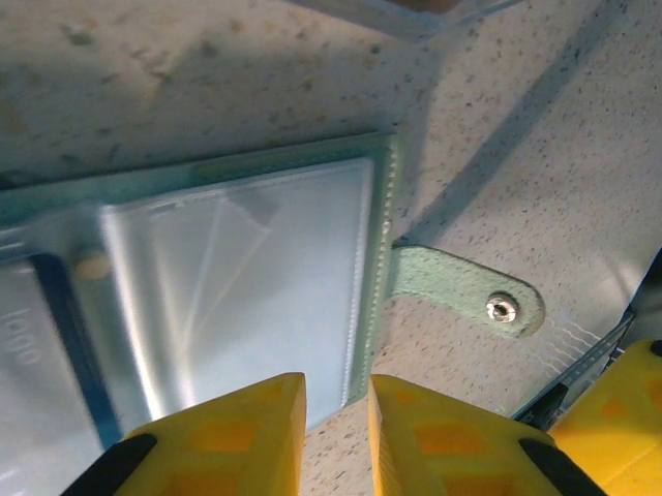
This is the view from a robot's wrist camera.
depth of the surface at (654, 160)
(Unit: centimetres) 29.3
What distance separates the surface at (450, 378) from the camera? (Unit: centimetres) 22.8
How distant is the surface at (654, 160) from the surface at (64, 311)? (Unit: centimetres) 36.9
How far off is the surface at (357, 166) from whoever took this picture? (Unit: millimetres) 100
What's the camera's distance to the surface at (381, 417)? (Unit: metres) 0.071
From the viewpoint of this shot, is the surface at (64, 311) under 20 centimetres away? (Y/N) Y
